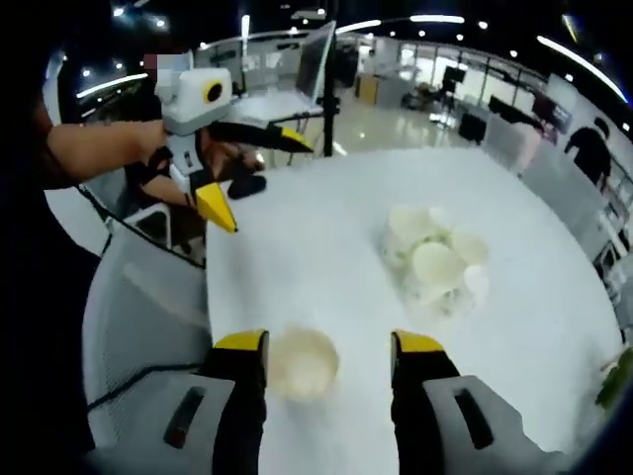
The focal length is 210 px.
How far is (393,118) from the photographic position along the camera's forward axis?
11.500 ft

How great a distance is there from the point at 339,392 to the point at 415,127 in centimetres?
414.4

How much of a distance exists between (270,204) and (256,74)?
558.2cm

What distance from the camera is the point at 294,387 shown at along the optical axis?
0.487 feet

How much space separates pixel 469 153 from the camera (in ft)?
2.357

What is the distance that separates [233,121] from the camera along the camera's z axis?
0.211 m

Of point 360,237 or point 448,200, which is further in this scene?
point 448,200

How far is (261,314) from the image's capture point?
27.6cm

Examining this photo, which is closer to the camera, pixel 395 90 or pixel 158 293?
pixel 158 293

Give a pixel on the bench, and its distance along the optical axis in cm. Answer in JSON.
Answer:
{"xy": [326, 257], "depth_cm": 34.5}

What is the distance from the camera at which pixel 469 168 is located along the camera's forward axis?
60.7 cm

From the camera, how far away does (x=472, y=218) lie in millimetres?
422

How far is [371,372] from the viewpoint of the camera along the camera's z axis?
0.731 feet

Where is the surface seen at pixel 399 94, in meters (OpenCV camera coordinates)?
(1.676, -3.377, 3.781)

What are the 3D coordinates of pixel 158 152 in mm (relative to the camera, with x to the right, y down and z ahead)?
(-187, -98, 162)

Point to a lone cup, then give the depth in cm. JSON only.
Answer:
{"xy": [302, 361], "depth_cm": 16.6}

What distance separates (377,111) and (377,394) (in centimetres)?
475.5

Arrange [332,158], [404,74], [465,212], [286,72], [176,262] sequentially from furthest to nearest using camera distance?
[286,72] → [404,74] → [332,158] → [465,212] → [176,262]

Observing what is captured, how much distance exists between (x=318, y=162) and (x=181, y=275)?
1.486 ft
